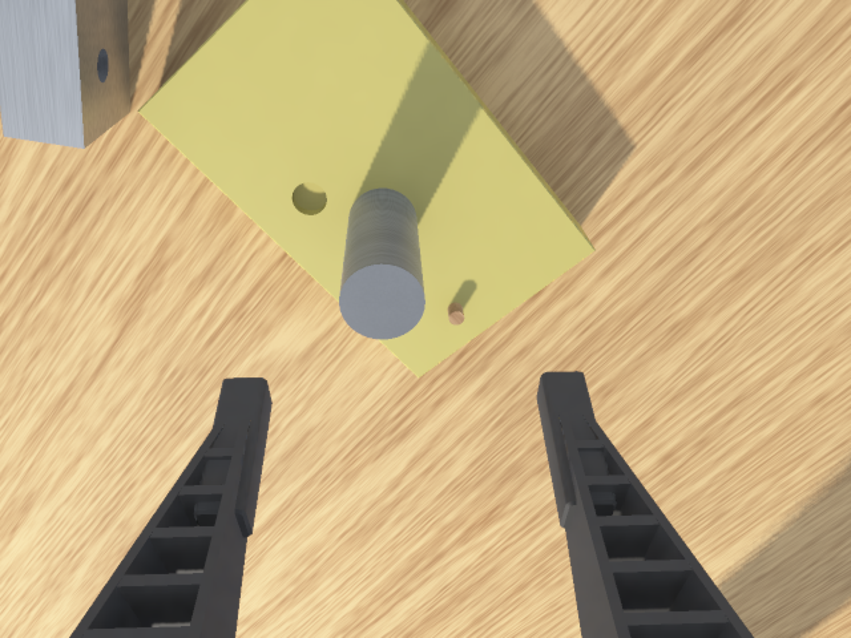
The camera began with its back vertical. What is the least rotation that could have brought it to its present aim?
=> about 60 deg
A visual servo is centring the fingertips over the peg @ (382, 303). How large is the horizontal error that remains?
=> about 23 mm
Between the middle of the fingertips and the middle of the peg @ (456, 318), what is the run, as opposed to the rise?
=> about 66 mm
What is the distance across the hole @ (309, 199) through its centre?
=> about 13 mm
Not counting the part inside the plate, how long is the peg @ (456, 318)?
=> about 8 mm
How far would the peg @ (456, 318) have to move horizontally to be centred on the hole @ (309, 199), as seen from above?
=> about 73 mm
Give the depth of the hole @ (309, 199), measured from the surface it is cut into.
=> about 5 mm
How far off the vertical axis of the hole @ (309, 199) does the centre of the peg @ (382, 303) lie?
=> about 28 mm
